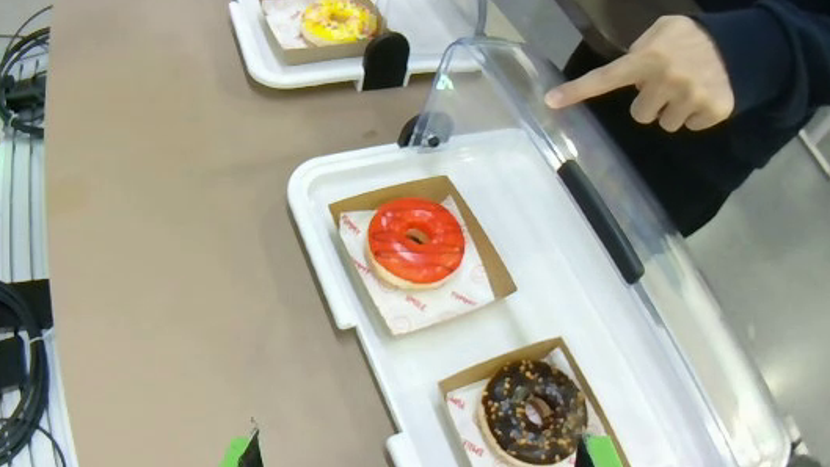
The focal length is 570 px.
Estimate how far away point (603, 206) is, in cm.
34.5
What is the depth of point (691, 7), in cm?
58.2
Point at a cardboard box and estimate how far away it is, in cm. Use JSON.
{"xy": [303, 55], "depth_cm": 61.3}
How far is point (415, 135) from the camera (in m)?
0.543
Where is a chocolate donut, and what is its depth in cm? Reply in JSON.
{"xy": [534, 412], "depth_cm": 45.1}
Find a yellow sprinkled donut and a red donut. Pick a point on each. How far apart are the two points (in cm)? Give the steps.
Yellow sprinkled donut: at (331, 21), depth ≈ 64.9 cm
Red donut: at (415, 235), depth ≈ 52.3 cm
Difference across the image ≈ 30.4 cm
Depth difference = 64.9 - 52.3 = 12.6 cm
Total distance = sqrt(difference across the image^2 + depth difference^2) = sqrt(30.4^2 + 12.6^2) = 32.9 cm
